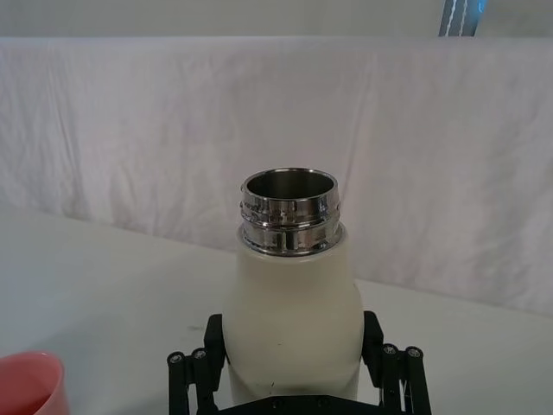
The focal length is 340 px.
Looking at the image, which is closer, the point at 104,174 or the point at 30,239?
the point at 30,239

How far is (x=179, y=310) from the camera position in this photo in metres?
0.409

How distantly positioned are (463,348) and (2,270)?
0.603 meters

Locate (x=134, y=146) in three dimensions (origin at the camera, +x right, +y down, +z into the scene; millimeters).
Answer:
(-256, -117, 598)

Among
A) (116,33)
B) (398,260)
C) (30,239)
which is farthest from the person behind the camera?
(116,33)

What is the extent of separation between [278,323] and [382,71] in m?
0.386

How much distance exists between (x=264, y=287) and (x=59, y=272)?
1.488ft

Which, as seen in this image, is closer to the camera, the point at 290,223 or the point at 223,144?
the point at 290,223

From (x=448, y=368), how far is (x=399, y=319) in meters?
0.075

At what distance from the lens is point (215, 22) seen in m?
0.742

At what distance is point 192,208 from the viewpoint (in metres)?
0.608

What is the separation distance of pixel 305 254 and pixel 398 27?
63.5 centimetres

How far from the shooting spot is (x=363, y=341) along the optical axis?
15.9 centimetres

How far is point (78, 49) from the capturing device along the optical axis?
56.5cm

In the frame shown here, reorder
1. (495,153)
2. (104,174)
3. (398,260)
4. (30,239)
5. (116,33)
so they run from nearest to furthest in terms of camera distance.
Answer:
(495,153) < (398,260) < (30,239) < (104,174) < (116,33)

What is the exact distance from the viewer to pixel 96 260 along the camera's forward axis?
504mm

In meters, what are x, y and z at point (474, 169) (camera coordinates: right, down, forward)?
(0.252, -0.057, 0.436)

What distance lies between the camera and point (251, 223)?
0.138m

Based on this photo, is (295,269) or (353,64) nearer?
(295,269)

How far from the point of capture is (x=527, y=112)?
1.300 feet

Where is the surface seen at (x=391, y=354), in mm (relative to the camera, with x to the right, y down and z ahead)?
(50, 62, 149)

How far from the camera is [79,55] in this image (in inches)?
22.35

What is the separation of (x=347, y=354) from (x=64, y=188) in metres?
0.733
